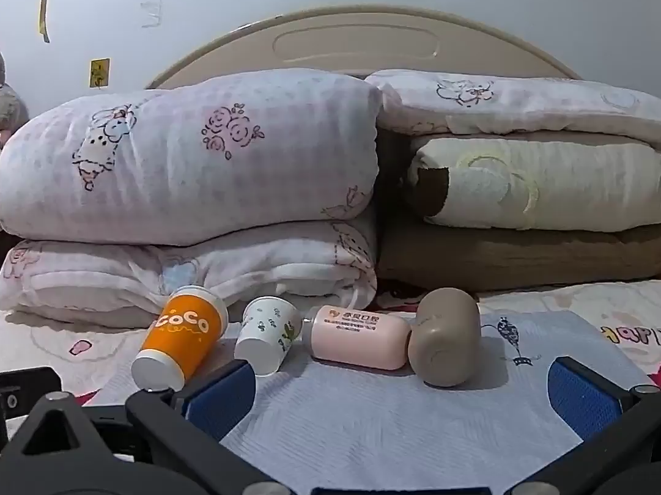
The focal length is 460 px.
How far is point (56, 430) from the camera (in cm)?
6.9
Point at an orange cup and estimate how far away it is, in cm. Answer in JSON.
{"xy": [180, 338], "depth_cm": 43.9}
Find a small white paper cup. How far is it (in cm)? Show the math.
Location: (272, 322)
Opposite edges: (242, 320), (289, 348)
Apparent span = √((289 - 242)² + (348 - 320)²) = 55 px
Real span ≈ 6.1 cm
Distance from the camera = focal length × real span / apparent span = 460 × 6.1 / 55 = 51.0 cm
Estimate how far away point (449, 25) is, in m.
0.989
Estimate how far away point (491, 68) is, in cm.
101.7
